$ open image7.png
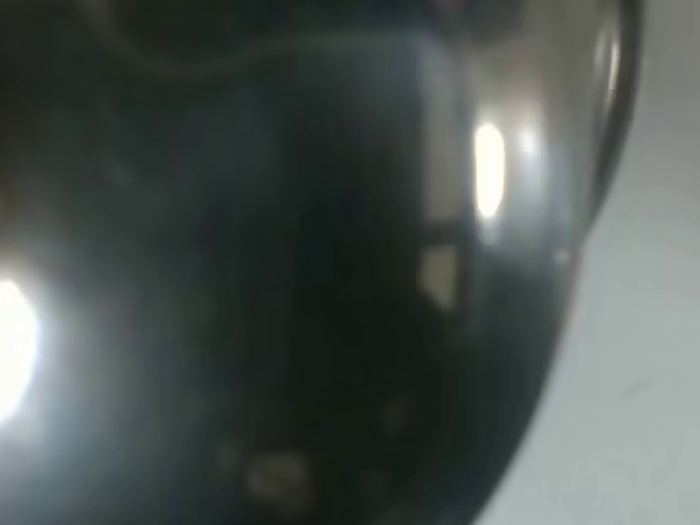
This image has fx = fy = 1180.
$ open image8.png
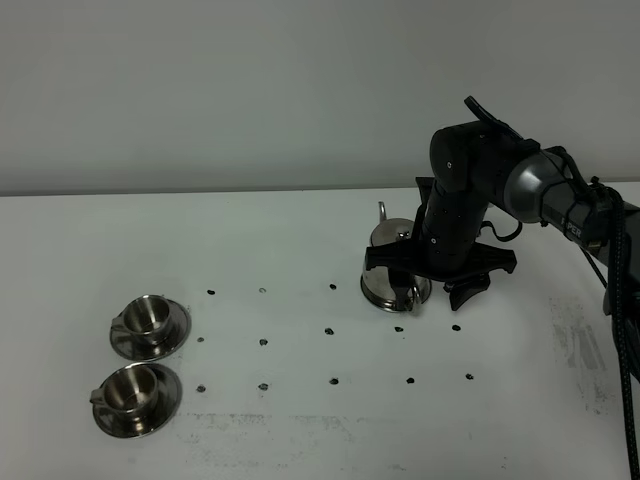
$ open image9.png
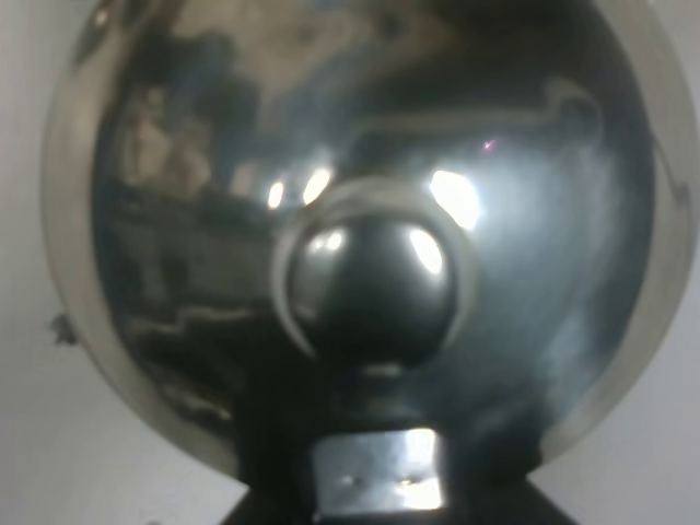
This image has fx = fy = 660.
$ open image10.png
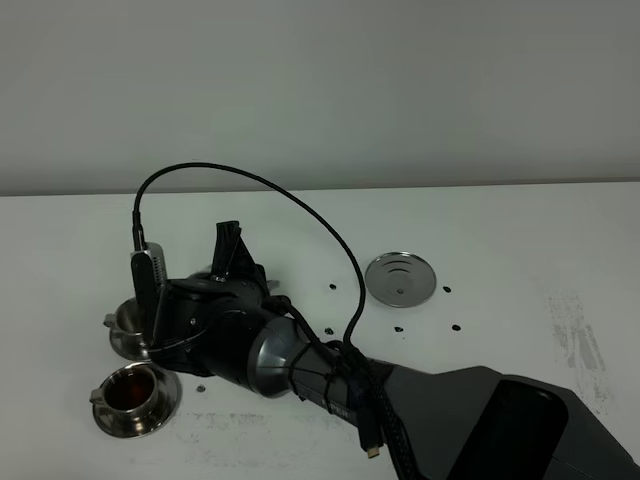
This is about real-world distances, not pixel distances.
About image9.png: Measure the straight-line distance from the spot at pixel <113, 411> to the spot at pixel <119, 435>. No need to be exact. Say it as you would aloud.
One centimetre.
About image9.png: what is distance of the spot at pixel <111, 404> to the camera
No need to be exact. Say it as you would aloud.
Eighteen centimetres.
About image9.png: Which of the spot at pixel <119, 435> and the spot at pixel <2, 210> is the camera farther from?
The spot at pixel <119, 435>.
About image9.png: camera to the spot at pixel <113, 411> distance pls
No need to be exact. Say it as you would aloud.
Eighteen centimetres.
